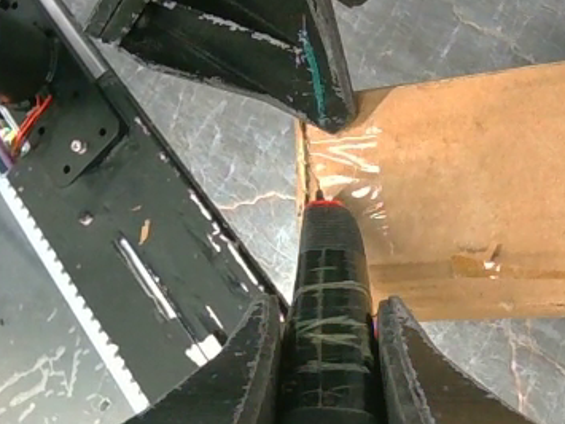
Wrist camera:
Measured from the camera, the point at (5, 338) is 534 mm away.
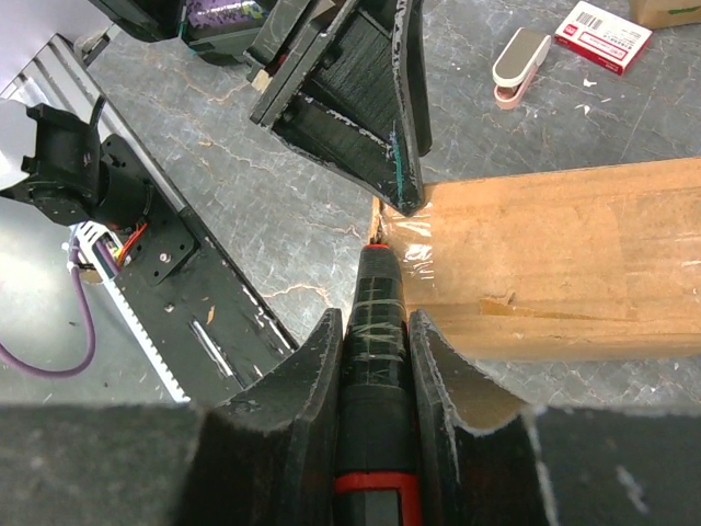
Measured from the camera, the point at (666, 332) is 180 mm away.
